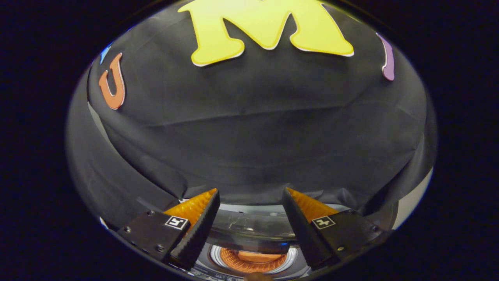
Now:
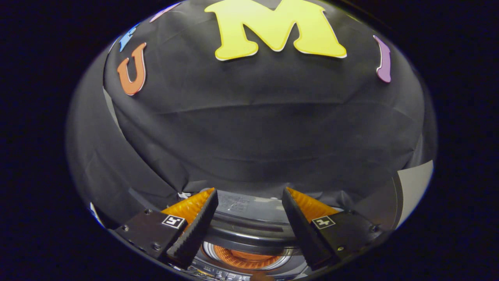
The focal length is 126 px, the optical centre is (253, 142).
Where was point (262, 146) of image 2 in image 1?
[256, 150]
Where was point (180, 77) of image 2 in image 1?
[162, 89]
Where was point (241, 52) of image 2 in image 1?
[224, 54]
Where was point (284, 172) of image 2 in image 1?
[281, 172]
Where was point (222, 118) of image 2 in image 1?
[211, 127]
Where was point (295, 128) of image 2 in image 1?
[287, 130]
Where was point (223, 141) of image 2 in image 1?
[215, 148]
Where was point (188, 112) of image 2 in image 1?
[176, 123]
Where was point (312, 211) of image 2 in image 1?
on the gripper
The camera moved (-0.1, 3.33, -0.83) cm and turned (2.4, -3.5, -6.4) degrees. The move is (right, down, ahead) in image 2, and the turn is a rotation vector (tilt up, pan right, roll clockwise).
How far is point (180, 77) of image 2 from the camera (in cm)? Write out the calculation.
Same point in image 1: (162, 89)
Lens distortion: too large to triangulate
Depth by eye ≈ 26.8 cm
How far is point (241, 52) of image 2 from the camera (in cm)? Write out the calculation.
Same point in image 1: (224, 54)
Lens distortion: too large to triangulate
Depth by eye ≈ 20.3 cm
